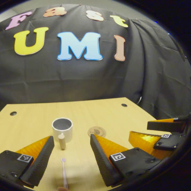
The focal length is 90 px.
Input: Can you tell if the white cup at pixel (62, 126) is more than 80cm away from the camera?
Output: No.
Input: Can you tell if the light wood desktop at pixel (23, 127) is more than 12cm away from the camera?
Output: Yes.
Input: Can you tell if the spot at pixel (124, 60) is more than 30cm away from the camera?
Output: Yes.
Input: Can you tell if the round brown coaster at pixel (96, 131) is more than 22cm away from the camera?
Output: Yes.
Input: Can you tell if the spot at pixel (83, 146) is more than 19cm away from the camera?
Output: Yes.
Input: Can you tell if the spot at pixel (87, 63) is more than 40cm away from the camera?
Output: Yes.
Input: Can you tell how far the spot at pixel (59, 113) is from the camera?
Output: Approximately 49.1cm.
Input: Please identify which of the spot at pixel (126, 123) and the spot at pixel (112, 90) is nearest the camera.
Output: The spot at pixel (126, 123).
